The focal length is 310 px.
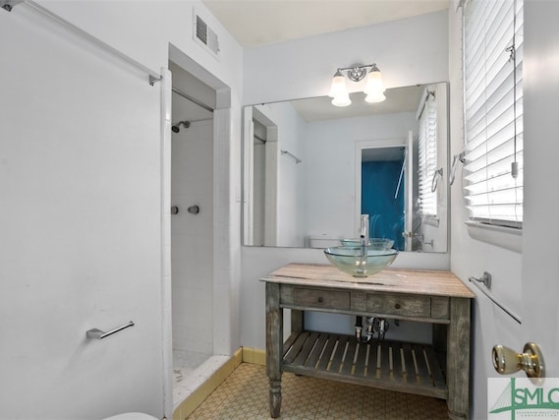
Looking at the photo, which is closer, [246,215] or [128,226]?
[128,226]

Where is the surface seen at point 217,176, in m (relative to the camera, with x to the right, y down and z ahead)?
(-0.44, -0.24, 2.20)

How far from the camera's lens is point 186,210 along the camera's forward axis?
2.56 meters

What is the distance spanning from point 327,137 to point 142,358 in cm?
169

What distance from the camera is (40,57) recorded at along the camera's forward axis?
0.95m

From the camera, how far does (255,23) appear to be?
6.57 feet

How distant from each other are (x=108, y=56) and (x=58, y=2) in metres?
0.21

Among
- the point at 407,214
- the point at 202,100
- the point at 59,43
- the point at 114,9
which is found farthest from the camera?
the point at 202,100

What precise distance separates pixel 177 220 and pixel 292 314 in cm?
121

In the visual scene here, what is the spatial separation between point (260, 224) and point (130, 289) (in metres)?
1.14

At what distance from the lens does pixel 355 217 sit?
211cm

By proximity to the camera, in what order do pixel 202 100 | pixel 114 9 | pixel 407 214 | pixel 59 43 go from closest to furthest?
pixel 59 43 → pixel 114 9 → pixel 407 214 → pixel 202 100

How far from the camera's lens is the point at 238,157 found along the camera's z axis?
7.51 feet

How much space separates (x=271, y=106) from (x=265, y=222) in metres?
0.84

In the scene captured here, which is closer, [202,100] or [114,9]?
[114,9]

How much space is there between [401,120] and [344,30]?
28.0 inches

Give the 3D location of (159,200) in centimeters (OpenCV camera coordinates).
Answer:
(-56, -5, 145)

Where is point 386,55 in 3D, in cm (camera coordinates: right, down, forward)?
(68, -99, 201)

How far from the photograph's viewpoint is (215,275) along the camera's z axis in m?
2.20

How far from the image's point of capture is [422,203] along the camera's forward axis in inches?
76.9

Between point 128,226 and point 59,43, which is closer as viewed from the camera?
point 59,43

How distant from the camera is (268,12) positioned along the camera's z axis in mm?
1892

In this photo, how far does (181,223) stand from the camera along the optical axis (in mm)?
2579
